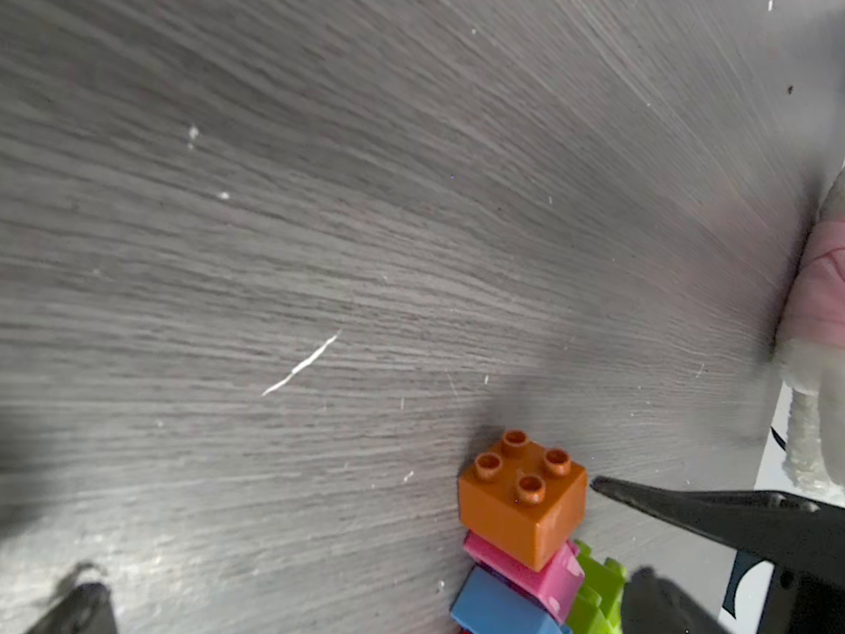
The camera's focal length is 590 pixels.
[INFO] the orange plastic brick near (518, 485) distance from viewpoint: 0.186 m
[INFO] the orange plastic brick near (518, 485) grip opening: 0.037 m
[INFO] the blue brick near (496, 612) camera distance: 0.206 m
